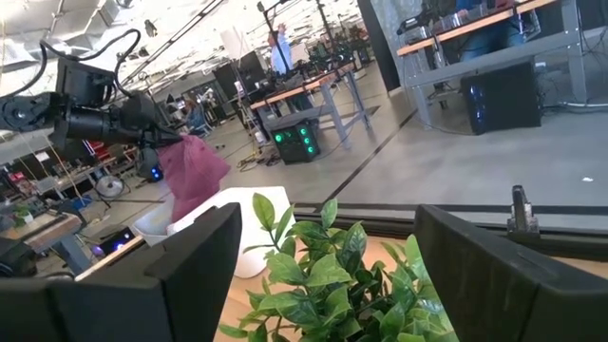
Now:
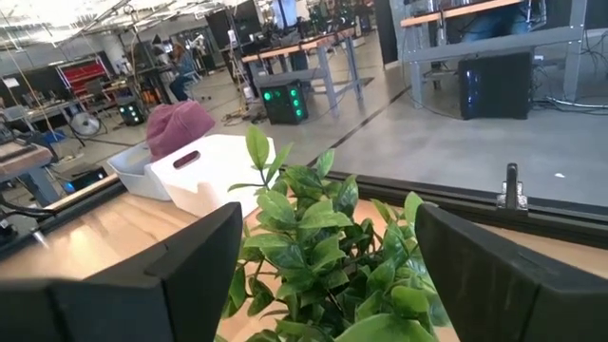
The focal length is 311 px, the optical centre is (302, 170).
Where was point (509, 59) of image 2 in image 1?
[510, 71]
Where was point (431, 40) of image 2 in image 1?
[430, 63]
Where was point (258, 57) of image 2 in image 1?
[266, 102]
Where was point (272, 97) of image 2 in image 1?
[283, 138]
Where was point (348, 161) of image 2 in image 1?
[364, 191]
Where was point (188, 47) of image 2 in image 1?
[199, 100]
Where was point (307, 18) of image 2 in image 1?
[307, 60]
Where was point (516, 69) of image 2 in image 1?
[518, 80]
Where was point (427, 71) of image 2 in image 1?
[430, 93]
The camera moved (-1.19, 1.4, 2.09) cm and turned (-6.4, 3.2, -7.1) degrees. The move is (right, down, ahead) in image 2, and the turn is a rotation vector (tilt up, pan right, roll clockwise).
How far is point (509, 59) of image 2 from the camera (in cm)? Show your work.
In image 1: (510, 71)
Lens distortion: small
Corrected for the turn = (510, 71) rotated by (6.4, -3.2, 7.1) degrees = (506, 62)
Parallax in x = 506 - 509 = -3 px, too small to triangulate
Depth ≈ 217.5 cm
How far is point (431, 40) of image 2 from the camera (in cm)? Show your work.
In image 1: (430, 63)
Lens distortion: small
Corrected for the turn = (430, 63) rotated by (6.4, -3.2, 7.1) degrees = (430, 42)
Parallax in y = 42 - 40 = 2 px, too small to triangulate
Depth ≈ 274.1 cm
